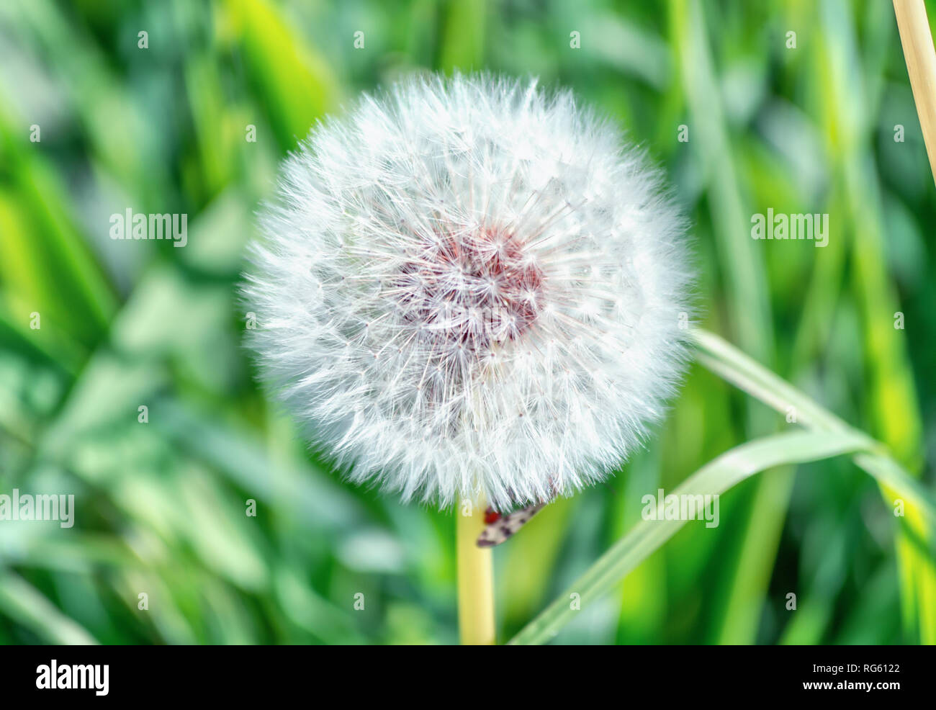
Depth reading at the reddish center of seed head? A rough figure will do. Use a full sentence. The camera's distance to the reddish center of seed head comes out to 74 mm.
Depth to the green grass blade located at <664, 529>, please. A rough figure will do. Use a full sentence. Measured from the camera, the green grass blade located at <664, 529> is 77 mm away.
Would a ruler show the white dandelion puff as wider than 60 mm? No
